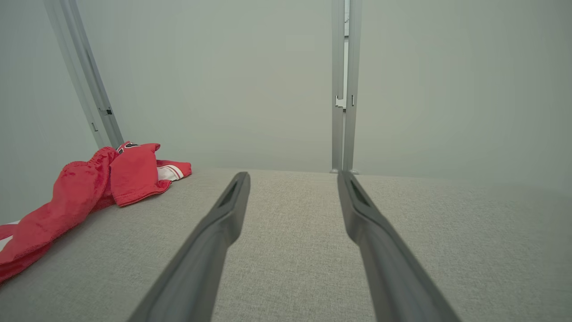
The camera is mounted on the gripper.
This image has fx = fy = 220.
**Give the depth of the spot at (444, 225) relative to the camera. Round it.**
I'd estimate 13 inches.

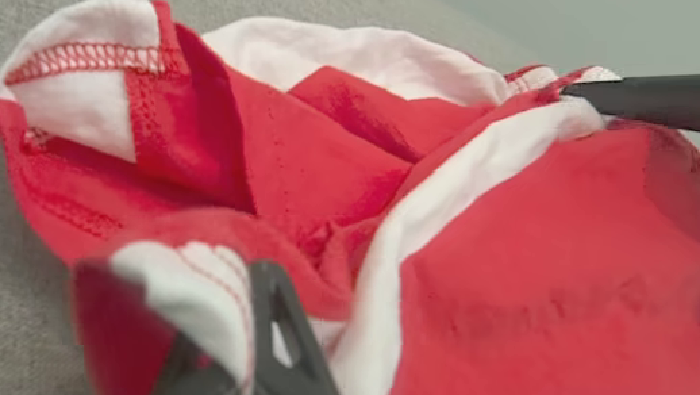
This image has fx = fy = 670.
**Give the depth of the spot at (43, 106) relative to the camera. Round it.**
I'd estimate 5 inches.

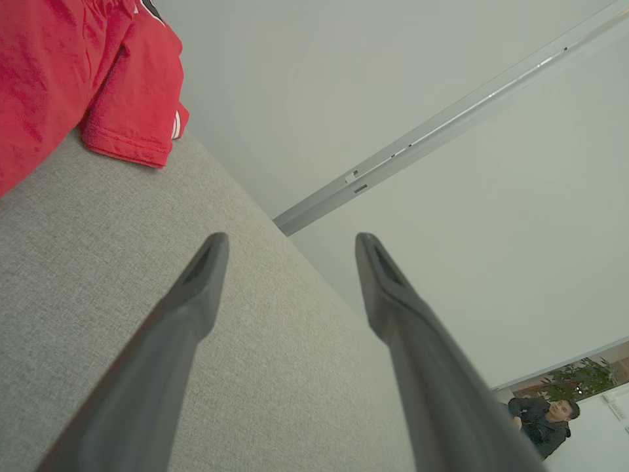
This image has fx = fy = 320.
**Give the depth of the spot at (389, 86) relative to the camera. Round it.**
I'd estimate 27 inches.

